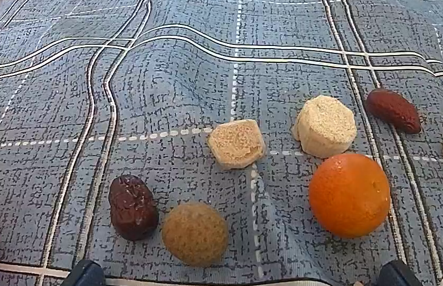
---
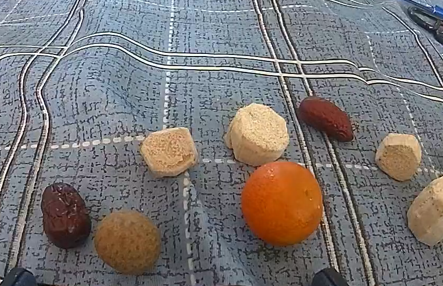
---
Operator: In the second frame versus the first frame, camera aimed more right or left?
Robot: right
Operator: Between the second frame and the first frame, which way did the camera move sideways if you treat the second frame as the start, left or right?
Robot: left
